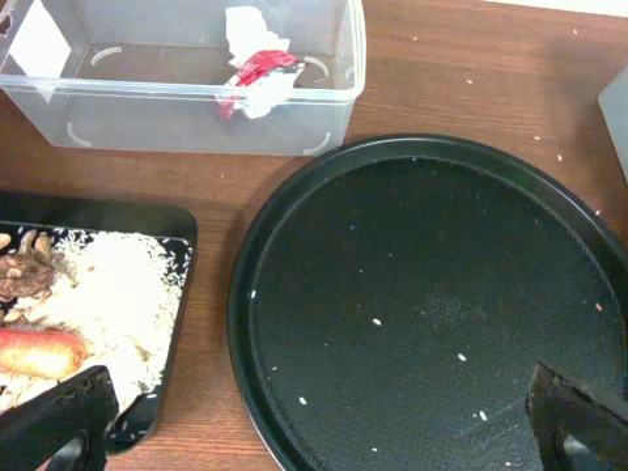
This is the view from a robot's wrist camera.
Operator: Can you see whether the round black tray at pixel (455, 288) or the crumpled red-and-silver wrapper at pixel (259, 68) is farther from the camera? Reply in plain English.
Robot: I think the crumpled red-and-silver wrapper.
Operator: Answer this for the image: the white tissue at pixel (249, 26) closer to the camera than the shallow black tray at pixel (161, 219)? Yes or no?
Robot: no
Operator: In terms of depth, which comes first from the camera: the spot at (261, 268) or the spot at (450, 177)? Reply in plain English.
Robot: The spot at (261, 268) is in front.
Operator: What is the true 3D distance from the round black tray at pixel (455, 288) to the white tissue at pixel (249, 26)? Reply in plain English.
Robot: Looks like 0.340 m.
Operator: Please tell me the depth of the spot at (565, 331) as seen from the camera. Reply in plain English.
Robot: It's about 0.359 m away.
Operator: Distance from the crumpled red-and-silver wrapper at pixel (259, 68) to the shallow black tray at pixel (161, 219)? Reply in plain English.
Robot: It's about 0.187 m.
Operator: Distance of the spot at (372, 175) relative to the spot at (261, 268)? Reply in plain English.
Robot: 0.148 m
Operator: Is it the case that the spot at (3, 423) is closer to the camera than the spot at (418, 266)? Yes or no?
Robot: yes
